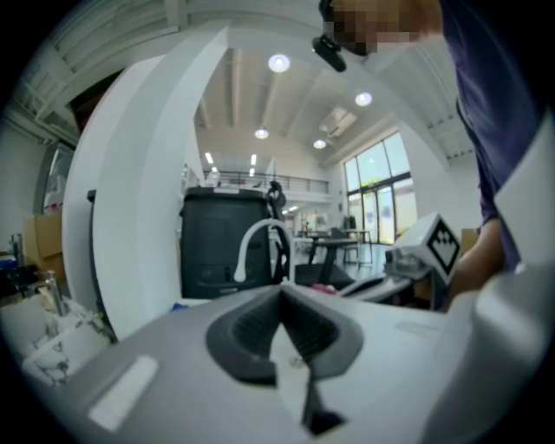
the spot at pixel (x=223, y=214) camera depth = 0.691 meters
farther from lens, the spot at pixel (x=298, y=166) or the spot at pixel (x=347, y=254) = the spot at pixel (x=298, y=166)
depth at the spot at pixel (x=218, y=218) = 0.682 meters
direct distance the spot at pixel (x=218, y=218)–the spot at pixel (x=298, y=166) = 6.587 meters
